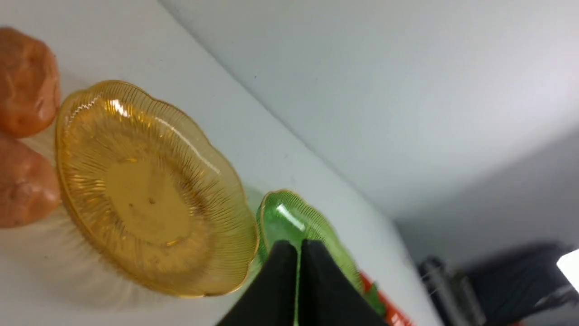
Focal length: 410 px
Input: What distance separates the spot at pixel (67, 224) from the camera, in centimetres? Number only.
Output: 33.9
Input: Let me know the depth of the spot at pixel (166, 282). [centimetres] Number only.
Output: 37.9
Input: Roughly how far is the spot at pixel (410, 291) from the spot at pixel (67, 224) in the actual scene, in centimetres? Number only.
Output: 86.5
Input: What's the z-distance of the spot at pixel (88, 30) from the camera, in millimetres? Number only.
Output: 490
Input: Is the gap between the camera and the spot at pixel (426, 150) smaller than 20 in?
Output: No
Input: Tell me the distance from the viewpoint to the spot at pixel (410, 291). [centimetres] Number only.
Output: 101.2
